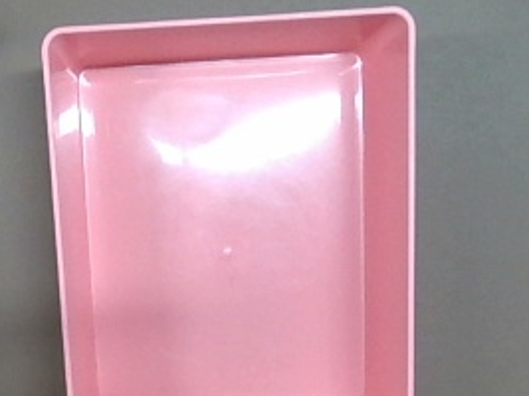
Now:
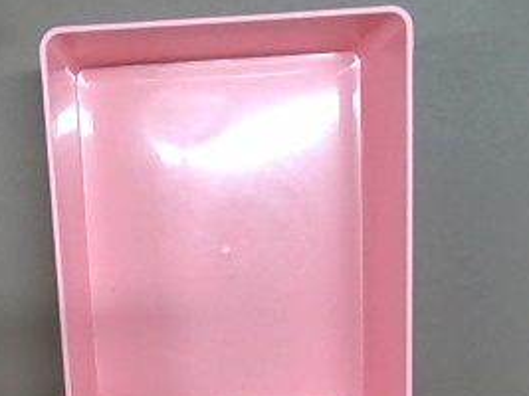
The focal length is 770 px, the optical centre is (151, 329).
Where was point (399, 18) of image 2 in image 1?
[401, 19]
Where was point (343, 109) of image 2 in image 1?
[345, 110]
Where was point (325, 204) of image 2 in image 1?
[327, 205]
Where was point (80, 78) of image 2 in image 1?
[82, 78]
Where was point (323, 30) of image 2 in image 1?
[326, 31]
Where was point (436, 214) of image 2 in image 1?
[438, 215]
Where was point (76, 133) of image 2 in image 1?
[77, 134]
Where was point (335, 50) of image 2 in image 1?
[337, 51]
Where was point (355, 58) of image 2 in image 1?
[357, 59]
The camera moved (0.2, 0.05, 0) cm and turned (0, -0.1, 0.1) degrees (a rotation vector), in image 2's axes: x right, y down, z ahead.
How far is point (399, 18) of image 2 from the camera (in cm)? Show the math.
Same point in image 1: (401, 19)
Lens distortion: small
Without the rotation = (401, 19) rotated by (0, 0.1, -0.1) degrees = (402, 18)
Parallax in x = 402 − 399 = 3 px, too small to triangulate
Depth by eye ≈ 48.8 cm
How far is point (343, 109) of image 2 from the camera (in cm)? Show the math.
Same point in image 1: (345, 110)
Lens distortion: small
Without the rotation = (345, 110) rotated by (0, 0.1, -0.1) degrees = (346, 110)
Parallax in x = 346 − 343 = 3 px, too small to triangulate
Depth by eye ≈ 59.1 cm
